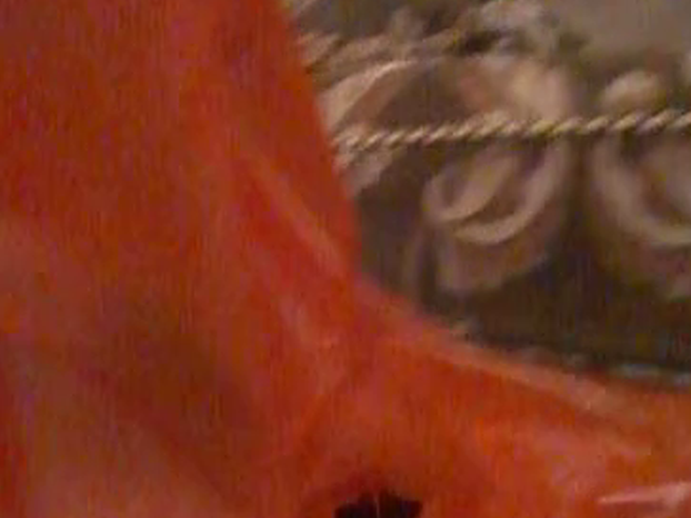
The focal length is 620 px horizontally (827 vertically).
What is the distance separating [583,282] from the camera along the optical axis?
562 millimetres

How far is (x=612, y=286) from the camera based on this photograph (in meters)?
0.55

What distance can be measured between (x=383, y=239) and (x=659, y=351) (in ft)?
0.89

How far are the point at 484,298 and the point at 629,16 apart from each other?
880 mm

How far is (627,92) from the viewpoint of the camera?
55.9 cm

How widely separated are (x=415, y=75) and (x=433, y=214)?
0.400 feet

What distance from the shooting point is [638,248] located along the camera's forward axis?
539 mm

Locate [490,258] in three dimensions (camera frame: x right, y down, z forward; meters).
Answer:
(0.140, 0.000, 0.600)

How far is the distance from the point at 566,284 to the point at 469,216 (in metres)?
0.10

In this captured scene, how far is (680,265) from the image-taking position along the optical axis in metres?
0.52

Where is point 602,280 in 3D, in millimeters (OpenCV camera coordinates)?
(230, 15, 554)

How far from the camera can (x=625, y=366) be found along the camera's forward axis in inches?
21.21

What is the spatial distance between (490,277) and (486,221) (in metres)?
0.04

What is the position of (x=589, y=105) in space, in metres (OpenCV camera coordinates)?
(0.219, -0.103, 0.567)

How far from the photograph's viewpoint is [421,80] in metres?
0.66

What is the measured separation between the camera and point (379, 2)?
0.80 metres

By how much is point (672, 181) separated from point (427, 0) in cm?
40.4

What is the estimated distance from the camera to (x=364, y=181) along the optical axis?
2.147 ft
